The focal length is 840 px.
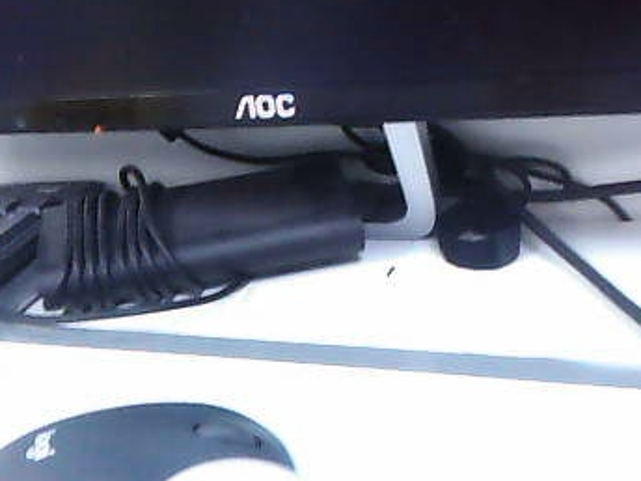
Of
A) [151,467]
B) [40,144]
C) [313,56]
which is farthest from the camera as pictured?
[40,144]

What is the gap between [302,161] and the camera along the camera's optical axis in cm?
42.1

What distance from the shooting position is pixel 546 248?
0.384m

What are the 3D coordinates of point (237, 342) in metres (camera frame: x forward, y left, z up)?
(0.331, 0.032, -0.040)

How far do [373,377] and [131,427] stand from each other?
0.322ft

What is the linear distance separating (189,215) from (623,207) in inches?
8.09

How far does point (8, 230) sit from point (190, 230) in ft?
0.303

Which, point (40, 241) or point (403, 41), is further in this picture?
point (40, 241)

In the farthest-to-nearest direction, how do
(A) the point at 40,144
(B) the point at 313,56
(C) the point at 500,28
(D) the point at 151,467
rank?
(A) the point at 40,144, (B) the point at 313,56, (C) the point at 500,28, (D) the point at 151,467

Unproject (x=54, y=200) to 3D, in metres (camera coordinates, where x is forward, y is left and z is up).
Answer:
(0.440, 0.138, 0.021)

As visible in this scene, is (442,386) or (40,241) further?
(40,241)

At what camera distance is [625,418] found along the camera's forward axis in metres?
0.271

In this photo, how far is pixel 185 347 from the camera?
0.329 m

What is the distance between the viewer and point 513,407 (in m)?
0.281

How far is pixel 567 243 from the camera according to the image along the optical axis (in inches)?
15.27

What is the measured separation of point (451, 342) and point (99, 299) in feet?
0.508

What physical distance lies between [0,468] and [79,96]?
162mm

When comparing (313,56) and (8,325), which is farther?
(8,325)

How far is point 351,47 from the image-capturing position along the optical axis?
0.301 meters

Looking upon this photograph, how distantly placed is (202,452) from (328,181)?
194 millimetres

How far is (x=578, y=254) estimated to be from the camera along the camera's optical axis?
0.359 m

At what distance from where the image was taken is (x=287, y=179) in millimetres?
406

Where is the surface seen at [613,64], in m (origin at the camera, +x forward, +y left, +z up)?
(0.281, -0.097, 0.058)
